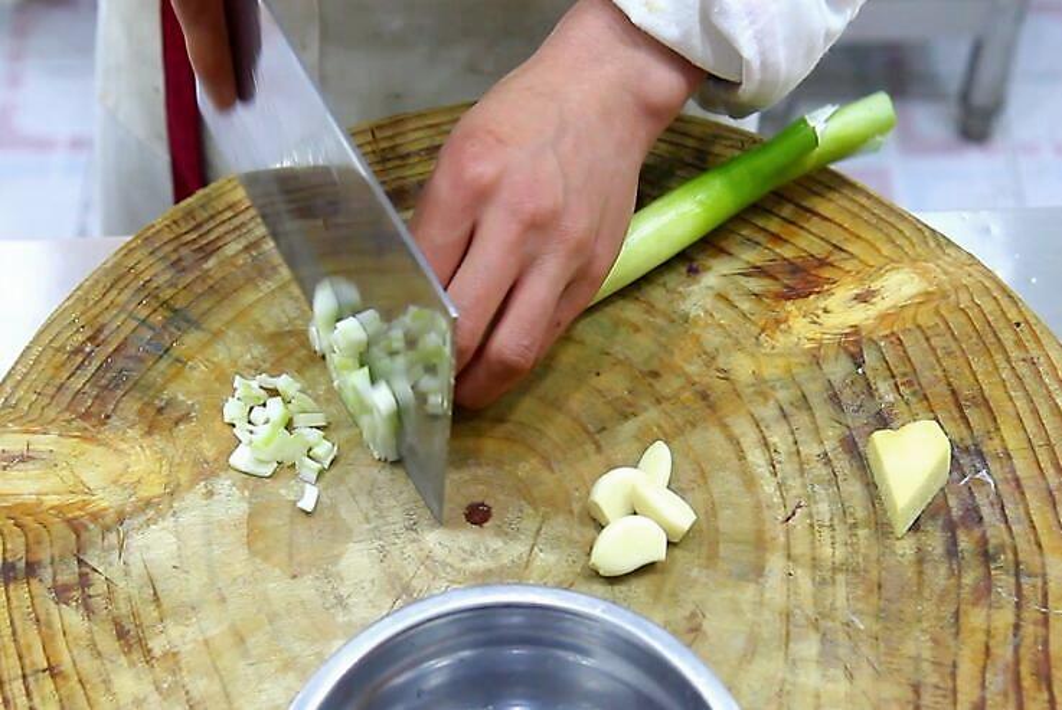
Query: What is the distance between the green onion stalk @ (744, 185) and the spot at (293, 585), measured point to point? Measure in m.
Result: 0.295
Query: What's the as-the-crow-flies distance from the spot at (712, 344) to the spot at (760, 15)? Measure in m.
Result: 0.156
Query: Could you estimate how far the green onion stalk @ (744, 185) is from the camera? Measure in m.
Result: 0.990
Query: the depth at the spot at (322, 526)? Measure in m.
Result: 0.888
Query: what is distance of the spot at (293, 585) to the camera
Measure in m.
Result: 0.869
